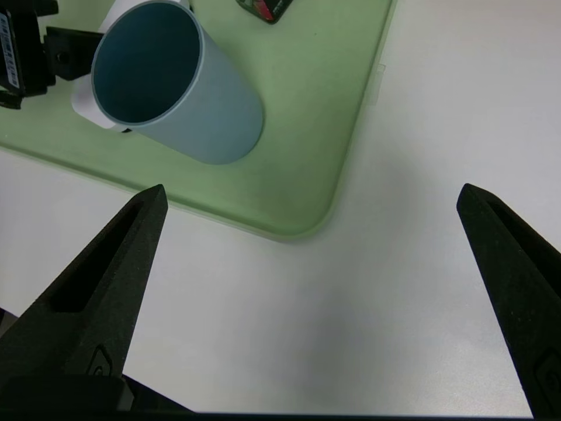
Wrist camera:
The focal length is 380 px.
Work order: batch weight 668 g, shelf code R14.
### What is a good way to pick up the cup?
Grip it gently around its sides.

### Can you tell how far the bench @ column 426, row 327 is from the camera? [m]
~0.240 metres

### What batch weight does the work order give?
The work order gives a batch weight of 668 g.

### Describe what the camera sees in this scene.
A green tray sits on a white surface, with a blue-grey cup lying on its side in it. A white object is partly hidden behind the cup, and a small dark item with some red on it shows at the top edge. Dark gripper fingers come in from the left and right, and another dark device reaches in at the upper left.

